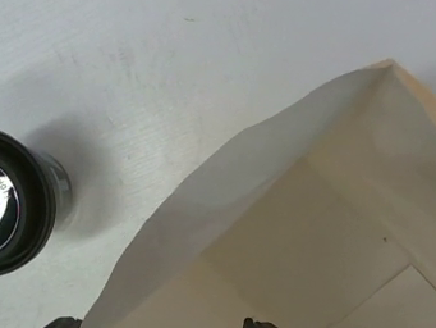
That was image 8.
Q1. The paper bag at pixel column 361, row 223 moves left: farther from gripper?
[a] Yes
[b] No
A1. b

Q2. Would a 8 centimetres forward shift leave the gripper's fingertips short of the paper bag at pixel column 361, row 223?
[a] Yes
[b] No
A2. a

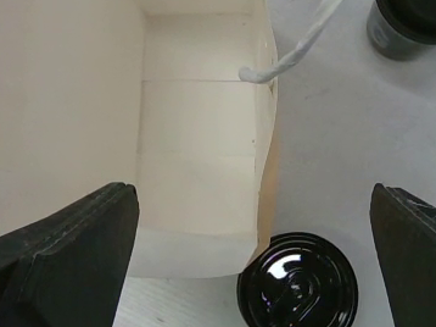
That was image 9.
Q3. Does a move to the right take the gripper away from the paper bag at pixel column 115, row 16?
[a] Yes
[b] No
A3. a

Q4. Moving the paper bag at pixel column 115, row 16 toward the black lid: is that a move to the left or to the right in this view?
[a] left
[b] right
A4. b

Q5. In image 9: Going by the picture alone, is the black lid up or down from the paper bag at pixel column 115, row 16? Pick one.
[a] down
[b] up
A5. a

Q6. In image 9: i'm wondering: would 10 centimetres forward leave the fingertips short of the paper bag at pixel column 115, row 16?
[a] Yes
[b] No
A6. a

